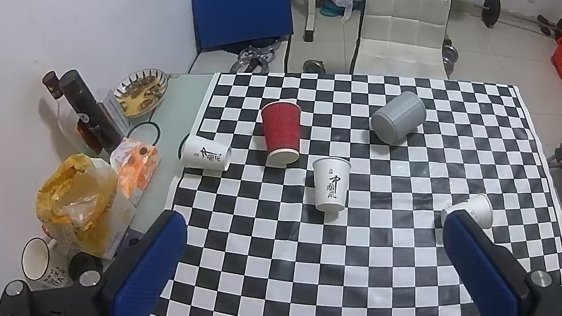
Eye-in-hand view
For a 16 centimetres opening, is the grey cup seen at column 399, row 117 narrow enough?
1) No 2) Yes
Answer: 2) Yes
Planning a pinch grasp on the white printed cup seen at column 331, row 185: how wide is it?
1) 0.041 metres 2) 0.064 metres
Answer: 2) 0.064 metres
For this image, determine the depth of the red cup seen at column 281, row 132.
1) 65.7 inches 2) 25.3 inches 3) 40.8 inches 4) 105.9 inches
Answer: 2) 25.3 inches
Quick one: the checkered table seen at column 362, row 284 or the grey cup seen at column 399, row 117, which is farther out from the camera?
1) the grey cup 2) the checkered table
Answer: 1) the grey cup
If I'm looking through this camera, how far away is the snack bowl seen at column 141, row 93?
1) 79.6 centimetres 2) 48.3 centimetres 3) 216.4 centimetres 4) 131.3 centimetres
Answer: 1) 79.6 centimetres
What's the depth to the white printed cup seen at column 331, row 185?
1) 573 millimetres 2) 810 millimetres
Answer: 1) 573 millimetres
